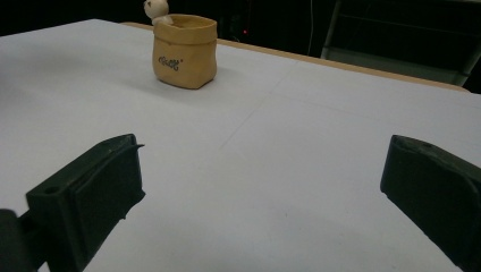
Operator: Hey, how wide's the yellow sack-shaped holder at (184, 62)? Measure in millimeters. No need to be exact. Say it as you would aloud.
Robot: Seventy-seven millimetres
